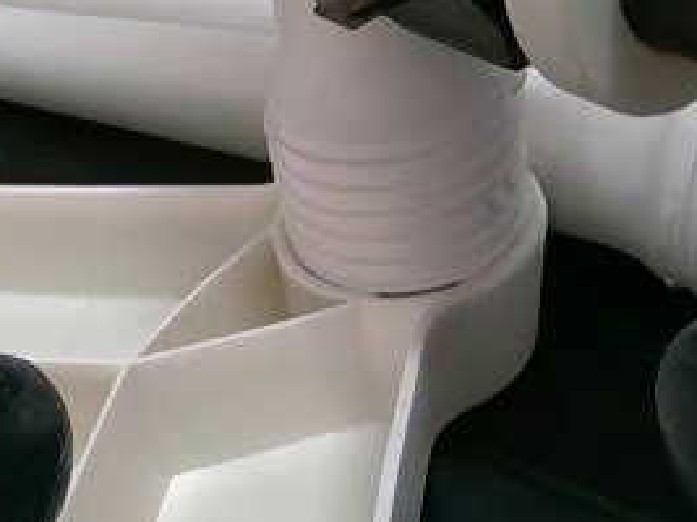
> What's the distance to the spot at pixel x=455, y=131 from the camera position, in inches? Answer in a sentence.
The distance from the camera to the spot at pixel x=455, y=131 is 7.6 inches.
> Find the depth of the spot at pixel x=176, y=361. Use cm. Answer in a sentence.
Seen from the camera, the spot at pixel x=176, y=361 lies at a depth of 21.0 centimeters.
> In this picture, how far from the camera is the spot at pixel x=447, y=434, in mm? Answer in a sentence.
The spot at pixel x=447, y=434 lies at roughly 227 millimeters from the camera.
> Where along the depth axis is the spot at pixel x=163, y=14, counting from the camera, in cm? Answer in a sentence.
The estimated depth of the spot at pixel x=163, y=14 from the camera is 31.8 centimeters.
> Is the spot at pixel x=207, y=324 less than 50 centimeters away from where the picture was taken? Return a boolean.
true
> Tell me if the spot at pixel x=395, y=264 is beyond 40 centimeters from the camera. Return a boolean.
false
